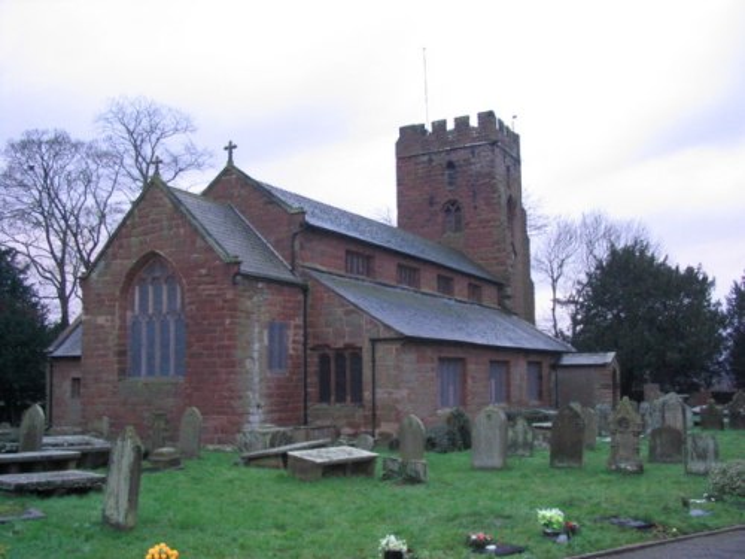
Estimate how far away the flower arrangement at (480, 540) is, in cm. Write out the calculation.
Edges: (466, 541), (493, 541)
Actual span: about 32.6 cm
Apparent span = 493 - 466 = 27 px
Focal length: about 850 px
Distance from the camera = focal length * actual span / apparent span = 850 * 32.6 / 27 = 1026.3 cm
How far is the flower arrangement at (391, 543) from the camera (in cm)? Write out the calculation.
Edges: (379, 542), (407, 545)
Actual span: about 32.3 cm
Apparent span = sqrt((407 - 379)^2 + (545 - 542)^2) = 28 px
Distance from the camera = focal length * actual span / apparent span = 850 * 32.3 / 28 = 980.5 cm
